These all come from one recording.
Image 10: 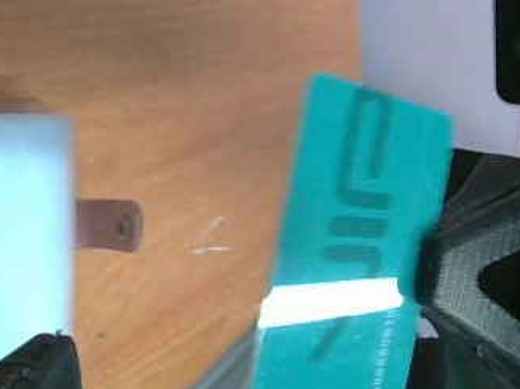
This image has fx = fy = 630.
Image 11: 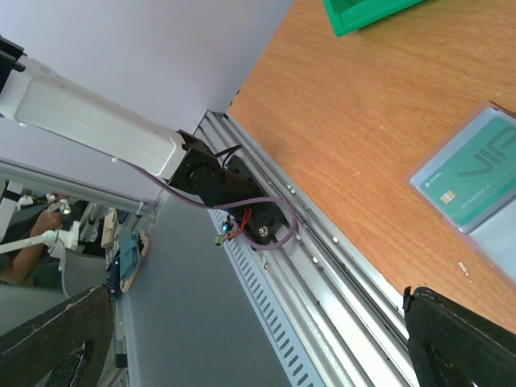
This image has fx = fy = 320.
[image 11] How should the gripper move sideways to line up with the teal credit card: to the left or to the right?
right
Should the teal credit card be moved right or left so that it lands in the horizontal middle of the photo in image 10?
left
